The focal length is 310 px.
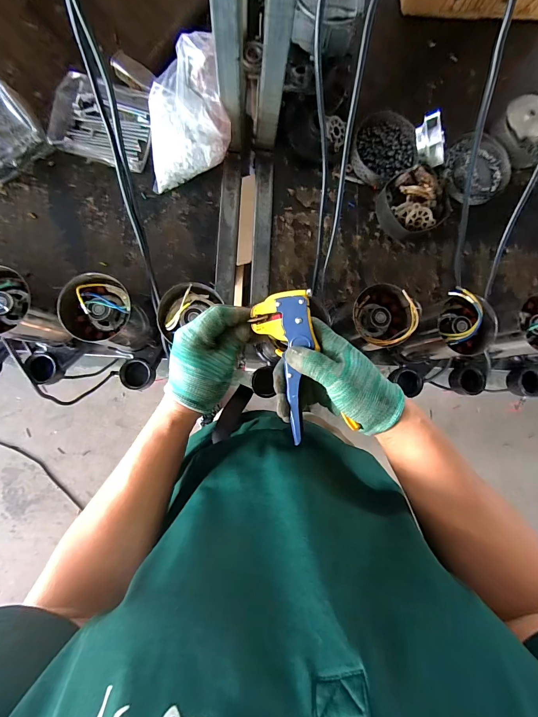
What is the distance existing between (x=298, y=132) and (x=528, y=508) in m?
1.82

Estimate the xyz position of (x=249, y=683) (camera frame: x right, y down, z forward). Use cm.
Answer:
(-1.0, 16.3, 15.6)

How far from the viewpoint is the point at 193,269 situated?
601mm

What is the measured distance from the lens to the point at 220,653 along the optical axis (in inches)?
6.66

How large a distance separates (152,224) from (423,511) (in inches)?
24.79

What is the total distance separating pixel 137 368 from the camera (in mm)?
573

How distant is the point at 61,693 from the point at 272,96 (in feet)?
2.28

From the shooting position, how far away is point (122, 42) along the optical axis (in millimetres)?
607

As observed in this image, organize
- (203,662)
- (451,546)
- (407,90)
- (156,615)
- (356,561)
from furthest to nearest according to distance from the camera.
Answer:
(407,90) → (451,546) → (356,561) → (156,615) → (203,662)

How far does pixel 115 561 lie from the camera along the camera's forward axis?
316 millimetres

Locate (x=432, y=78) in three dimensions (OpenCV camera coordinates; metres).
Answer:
(0.339, -0.583, 0.653)

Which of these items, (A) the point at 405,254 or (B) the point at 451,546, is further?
(A) the point at 405,254

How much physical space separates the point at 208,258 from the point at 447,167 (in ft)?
1.69

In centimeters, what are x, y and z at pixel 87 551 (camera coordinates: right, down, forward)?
(-17.8, 18.8, 30.4)

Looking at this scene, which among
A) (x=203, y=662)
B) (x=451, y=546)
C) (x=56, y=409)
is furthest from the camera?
(x=56, y=409)

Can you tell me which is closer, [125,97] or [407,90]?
[125,97]

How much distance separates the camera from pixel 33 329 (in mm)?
450

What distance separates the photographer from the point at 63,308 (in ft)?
1.37

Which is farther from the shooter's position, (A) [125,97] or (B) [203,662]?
(A) [125,97]

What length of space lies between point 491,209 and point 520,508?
1489mm

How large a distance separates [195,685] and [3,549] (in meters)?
1.58

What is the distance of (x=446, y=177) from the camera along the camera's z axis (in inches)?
24.94

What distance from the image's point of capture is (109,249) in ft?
1.98
